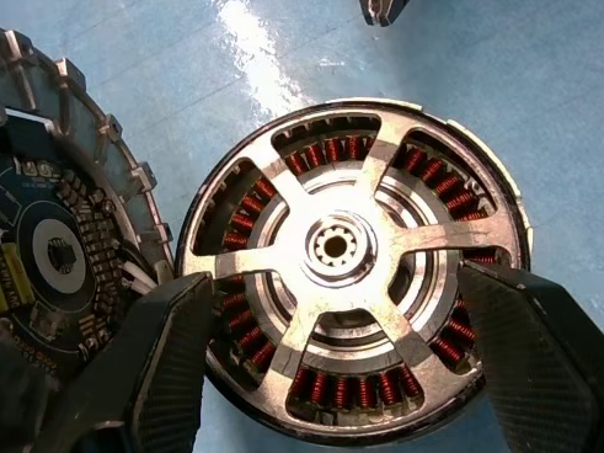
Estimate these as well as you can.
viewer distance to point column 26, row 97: 10 cm
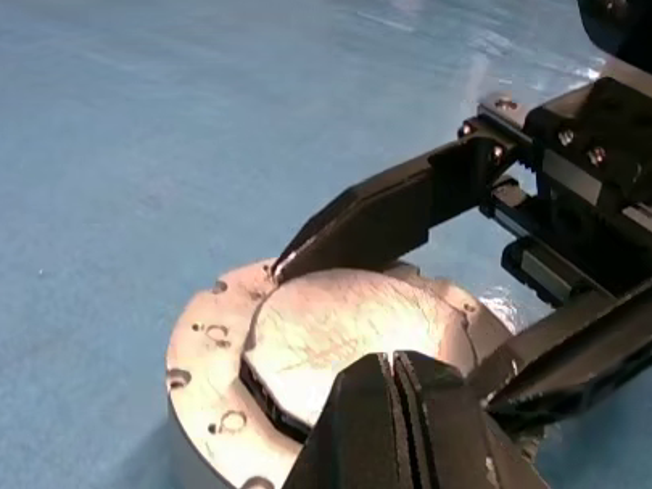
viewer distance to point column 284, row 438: 13 cm
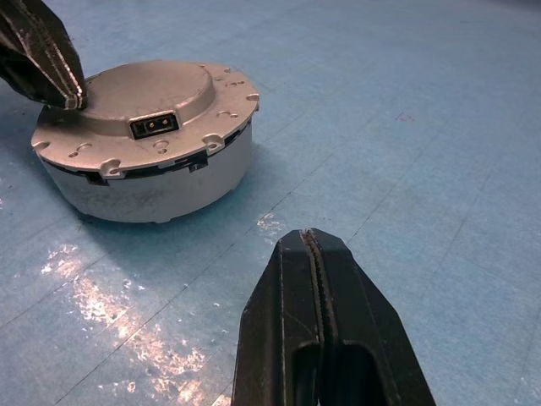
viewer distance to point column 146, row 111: 13 cm
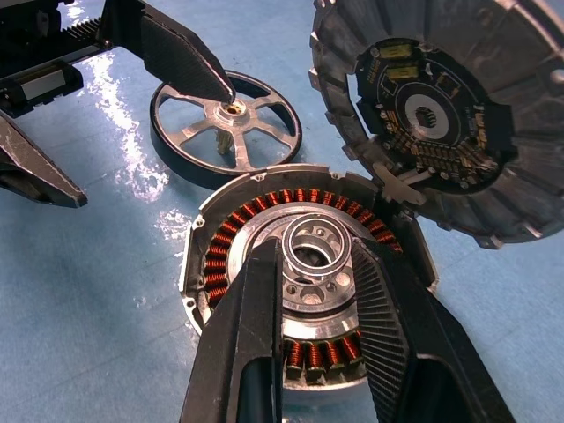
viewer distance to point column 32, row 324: 15 cm
